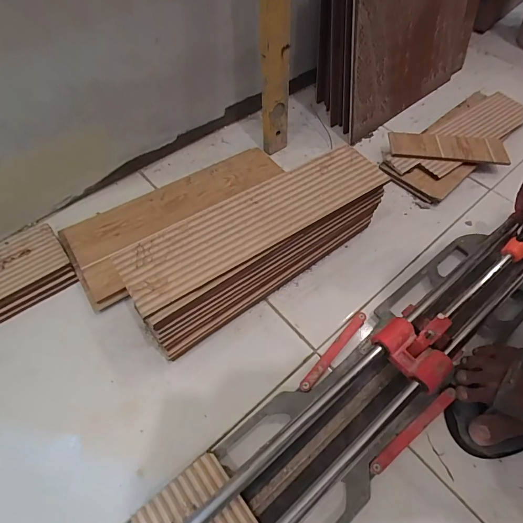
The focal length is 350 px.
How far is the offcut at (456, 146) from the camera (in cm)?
69.5
